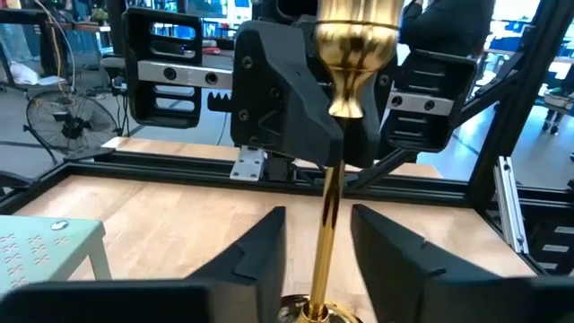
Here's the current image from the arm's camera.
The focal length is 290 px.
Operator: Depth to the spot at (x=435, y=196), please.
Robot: 51.2 cm.
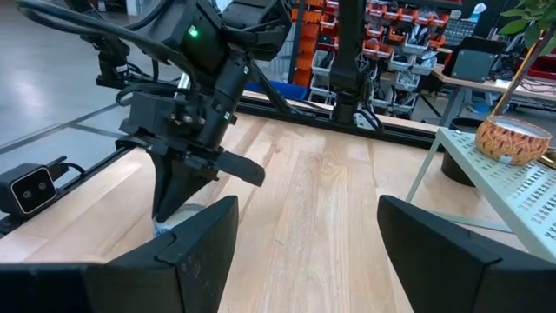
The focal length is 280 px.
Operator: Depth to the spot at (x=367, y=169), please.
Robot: 52.5 cm.
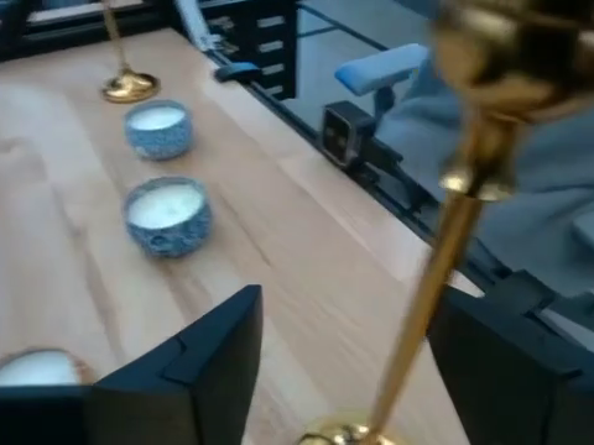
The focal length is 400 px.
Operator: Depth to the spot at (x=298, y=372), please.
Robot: 24.0 cm.
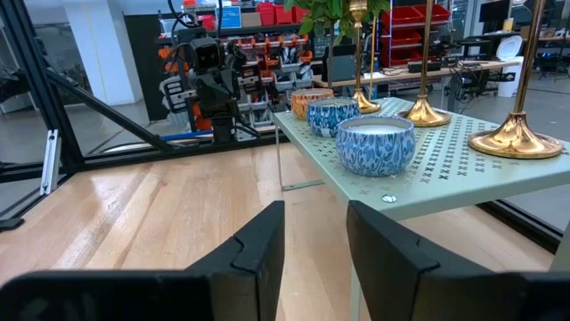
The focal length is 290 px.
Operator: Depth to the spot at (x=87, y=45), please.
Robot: 429.8 cm.
